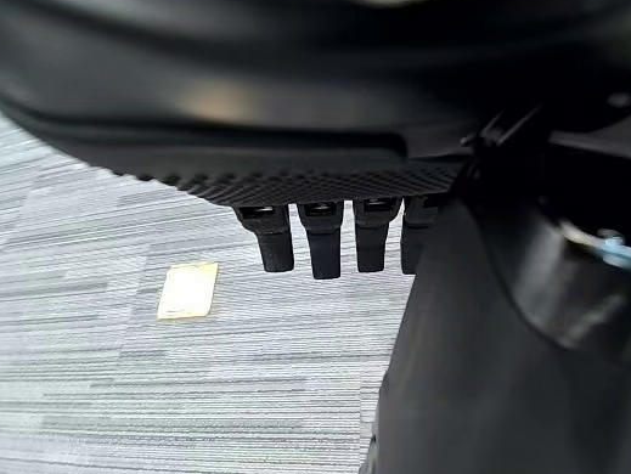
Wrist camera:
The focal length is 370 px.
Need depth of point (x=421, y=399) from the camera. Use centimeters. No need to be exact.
7cm.
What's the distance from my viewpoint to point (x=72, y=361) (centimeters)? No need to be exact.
85cm.
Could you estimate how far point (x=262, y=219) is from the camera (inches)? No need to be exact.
5in.
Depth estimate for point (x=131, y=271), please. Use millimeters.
890mm.
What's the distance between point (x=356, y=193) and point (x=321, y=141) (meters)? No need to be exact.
0.03m.
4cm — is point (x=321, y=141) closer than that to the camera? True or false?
False.
